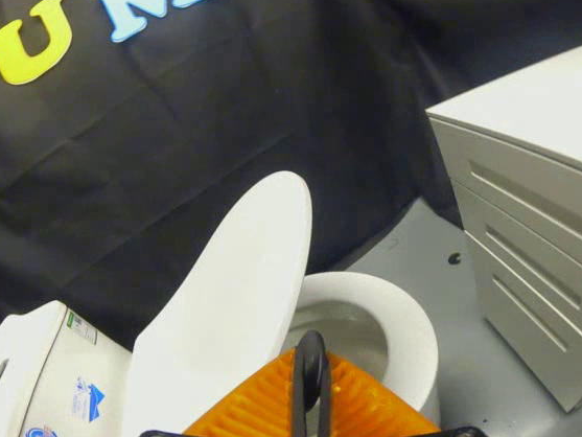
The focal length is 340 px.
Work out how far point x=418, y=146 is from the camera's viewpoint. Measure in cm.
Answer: 120.5 cm
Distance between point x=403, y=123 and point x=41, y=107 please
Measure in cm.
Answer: 124.2 cm
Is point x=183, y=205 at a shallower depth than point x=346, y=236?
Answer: yes
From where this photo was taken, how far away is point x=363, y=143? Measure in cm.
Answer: 115.3 cm
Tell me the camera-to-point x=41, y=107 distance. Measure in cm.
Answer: 78.4 cm
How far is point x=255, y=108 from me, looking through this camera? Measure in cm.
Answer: 99.1 cm
